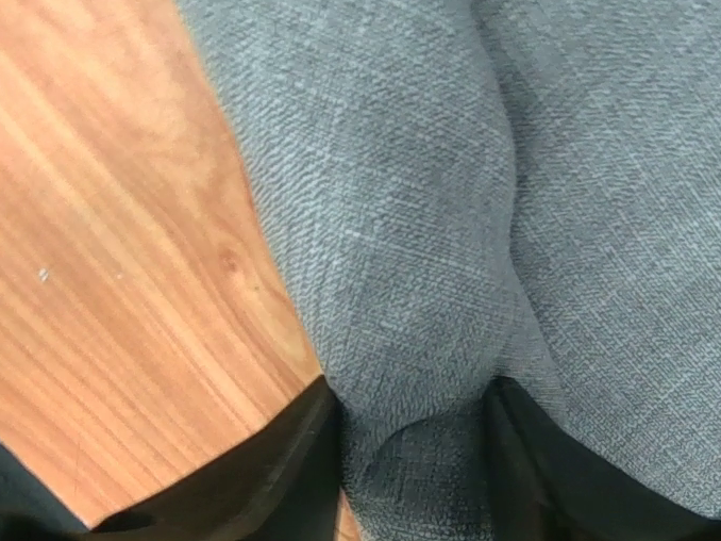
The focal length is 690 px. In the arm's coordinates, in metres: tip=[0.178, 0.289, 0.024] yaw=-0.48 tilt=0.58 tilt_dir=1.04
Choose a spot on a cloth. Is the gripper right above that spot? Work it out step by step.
Cloth: at (674, 175)
Spot straight below the gripper: (410, 393)
Gap right in the picture ≈ 0.057 m
Gap up in the picture ≈ 0.045 m
Picture right, in the arm's axes = (cos(yaw), sin(yaw)) = (cos(-0.48), sin(-0.48)) = (0.887, -0.462)
Picture up, in the arm's axes = (-sin(yaw), cos(yaw)) = (0.462, 0.887)
Move = gap right * picture right + gap up * picture up = 0.057 * (0.887, -0.462) + 0.045 * (0.462, 0.887) = (0.071, 0.014) m
New position = tip + move = (0.178, 0.289) + (0.071, 0.014) = (0.249, 0.303) m
Distance to move = sqrt(0.071^2 + 0.014^2) = 0.072 m
Lined up (within 0.02 m)? 0.072 >= 0.02, so no
